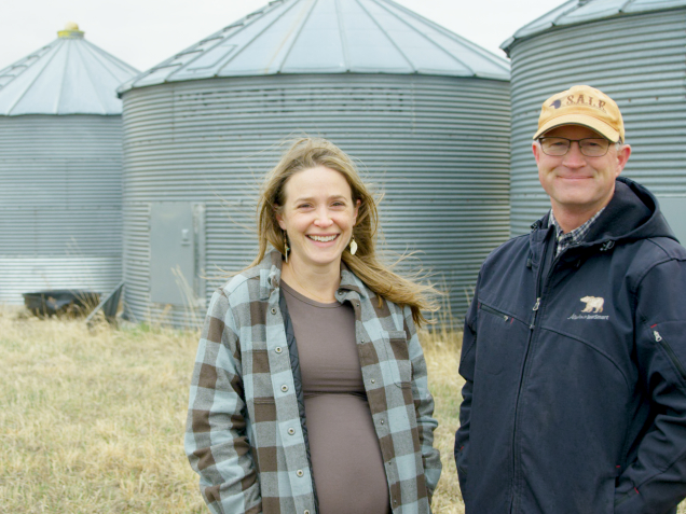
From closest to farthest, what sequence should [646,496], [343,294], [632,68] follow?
[646,496] → [343,294] → [632,68]

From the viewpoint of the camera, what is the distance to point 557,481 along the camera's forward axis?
2369 mm

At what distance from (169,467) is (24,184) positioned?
10.5 metres

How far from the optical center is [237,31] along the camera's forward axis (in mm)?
12272

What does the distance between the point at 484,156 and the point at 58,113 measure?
799cm

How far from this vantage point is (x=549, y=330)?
243 centimetres

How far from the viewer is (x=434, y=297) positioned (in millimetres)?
10506

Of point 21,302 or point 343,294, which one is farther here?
point 21,302

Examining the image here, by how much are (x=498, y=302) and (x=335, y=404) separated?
60 centimetres

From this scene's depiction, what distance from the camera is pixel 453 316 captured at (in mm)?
11171

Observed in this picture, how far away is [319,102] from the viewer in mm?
10645

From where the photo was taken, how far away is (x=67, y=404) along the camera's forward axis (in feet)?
25.0

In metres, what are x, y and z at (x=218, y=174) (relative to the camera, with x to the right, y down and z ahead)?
(-1.67, -1.11, 11.02)

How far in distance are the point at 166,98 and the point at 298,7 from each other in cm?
259

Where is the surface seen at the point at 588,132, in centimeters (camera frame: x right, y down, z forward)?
(70, -36, 247)

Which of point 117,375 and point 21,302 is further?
point 21,302

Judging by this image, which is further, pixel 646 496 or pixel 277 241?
pixel 277 241

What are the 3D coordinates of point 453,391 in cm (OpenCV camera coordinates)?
(106, 130, 814)

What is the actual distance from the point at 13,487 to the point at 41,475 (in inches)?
12.2

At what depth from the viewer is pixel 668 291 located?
225 cm

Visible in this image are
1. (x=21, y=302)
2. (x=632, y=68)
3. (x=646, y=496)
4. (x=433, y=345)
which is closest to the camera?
(x=646, y=496)

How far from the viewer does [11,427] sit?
22.0 feet

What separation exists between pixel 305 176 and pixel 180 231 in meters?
8.89
